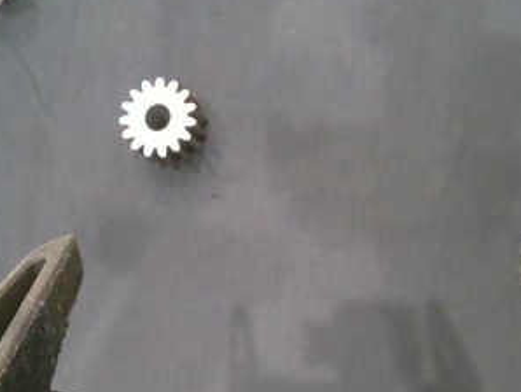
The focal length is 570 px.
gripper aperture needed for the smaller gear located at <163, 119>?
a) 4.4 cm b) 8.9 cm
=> a
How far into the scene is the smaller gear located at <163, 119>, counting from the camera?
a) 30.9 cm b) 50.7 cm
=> a
